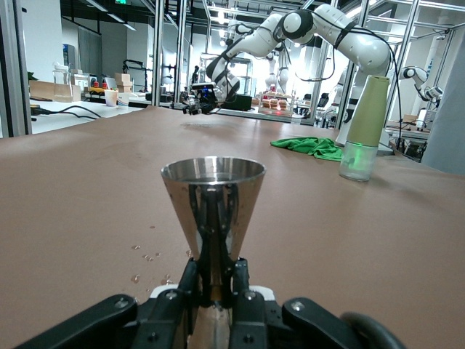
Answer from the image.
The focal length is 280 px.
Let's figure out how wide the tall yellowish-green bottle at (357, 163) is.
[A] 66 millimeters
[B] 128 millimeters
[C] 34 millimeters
A
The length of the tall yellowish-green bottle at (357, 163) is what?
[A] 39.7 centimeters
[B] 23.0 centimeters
B
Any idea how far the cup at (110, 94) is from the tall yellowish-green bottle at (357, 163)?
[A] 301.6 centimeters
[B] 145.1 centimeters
B
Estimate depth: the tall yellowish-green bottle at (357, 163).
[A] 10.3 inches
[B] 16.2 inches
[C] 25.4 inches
C
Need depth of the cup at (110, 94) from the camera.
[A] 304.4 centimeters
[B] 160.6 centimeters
B
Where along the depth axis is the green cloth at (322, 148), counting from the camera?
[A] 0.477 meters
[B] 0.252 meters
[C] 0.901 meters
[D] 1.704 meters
C
